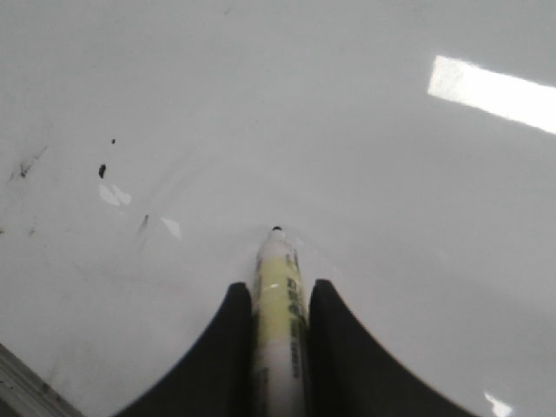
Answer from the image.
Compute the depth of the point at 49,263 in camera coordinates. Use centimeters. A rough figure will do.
Estimated at 22 centimeters.
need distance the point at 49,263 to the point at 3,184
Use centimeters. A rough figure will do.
It comes to 6 centimeters.
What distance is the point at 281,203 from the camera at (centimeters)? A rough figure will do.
I'd say 19 centimeters.
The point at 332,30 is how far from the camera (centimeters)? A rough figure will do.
Its depth is about 20 centimeters.
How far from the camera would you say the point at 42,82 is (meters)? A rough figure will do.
Roughly 0.24 meters.
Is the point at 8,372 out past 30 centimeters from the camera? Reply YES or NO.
NO
